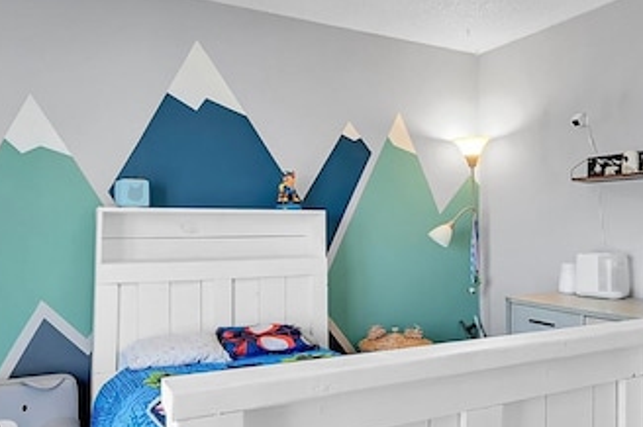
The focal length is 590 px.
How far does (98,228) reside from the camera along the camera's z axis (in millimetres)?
2765

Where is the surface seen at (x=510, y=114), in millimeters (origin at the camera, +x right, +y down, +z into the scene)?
(1185, -615, 3560)

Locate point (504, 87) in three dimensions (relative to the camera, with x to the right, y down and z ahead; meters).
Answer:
(1.17, -0.80, 3.62)

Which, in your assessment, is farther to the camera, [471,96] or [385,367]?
[471,96]

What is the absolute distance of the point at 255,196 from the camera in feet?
10.6

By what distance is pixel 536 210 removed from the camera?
11.0 feet

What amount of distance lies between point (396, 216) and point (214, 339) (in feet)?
4.51

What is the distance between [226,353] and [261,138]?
46.8 inches

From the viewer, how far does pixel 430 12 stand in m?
3.14

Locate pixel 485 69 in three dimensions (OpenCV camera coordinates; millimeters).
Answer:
(1088, -947, 3792)

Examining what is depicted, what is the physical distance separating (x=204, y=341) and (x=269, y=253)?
0.64 metres

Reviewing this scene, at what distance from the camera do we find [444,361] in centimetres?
90

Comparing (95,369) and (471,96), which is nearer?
(95,369)

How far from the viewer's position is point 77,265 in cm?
285

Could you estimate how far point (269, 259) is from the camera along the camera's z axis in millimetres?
3114

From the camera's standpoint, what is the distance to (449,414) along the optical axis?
936mm

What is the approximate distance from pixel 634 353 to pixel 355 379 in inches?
25.5

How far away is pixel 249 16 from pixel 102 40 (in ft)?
2.48

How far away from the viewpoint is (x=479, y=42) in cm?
358

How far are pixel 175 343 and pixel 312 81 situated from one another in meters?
1.62

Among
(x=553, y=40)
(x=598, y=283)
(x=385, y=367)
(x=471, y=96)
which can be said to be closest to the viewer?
(x=385, y=367)

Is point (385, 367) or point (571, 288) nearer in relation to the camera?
point (385, 367)

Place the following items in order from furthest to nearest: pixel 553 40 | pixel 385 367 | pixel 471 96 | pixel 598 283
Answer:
1. pixel 471 96
2. pixel 553 40
3. pixel 598 283
4. pixel 385 367
